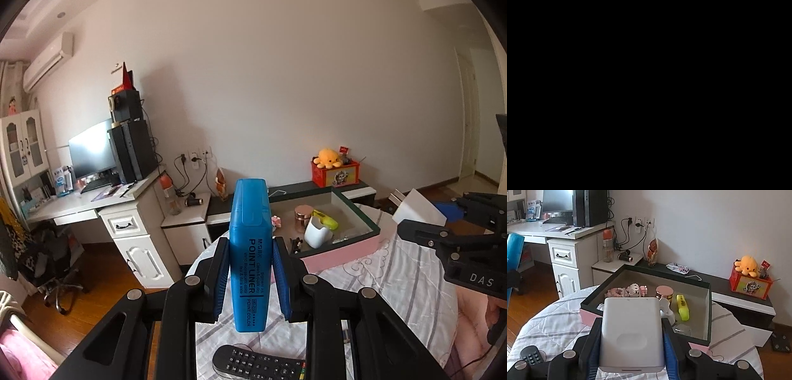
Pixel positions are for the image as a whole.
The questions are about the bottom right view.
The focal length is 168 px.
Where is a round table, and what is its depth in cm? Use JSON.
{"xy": [740, 354], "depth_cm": 28.3}
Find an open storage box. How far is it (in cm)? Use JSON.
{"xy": [708, 309], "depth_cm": 36.3}
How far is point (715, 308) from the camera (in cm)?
43.0
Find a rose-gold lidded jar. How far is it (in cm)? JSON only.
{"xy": [664, 291], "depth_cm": 40.3}
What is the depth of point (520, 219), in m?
1.759
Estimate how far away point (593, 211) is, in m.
1.193
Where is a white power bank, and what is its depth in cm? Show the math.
Position in the image: (631, 333)
Endpoints: (601, 335), (662, 335)
Apparent span = 662 - 601 = 61 px
Actual span ≈ 3.7 cm
Distance = focal length × actual span / apparent span = 168 × 3.7 / 61 = 10.2 cm
